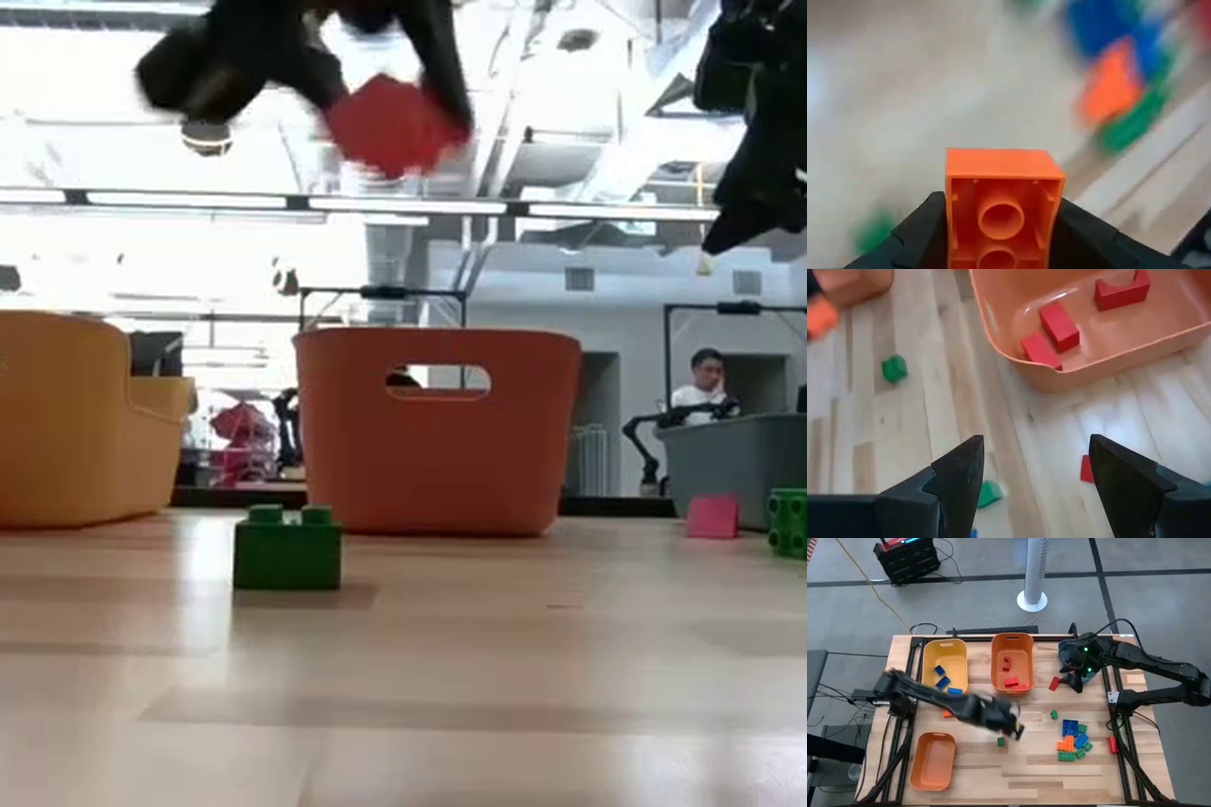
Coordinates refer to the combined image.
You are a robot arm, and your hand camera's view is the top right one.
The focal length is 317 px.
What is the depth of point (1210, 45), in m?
0.41
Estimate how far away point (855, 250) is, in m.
0.24
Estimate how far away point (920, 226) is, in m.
0.08
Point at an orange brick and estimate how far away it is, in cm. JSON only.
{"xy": [1004, 239], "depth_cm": 9.1}
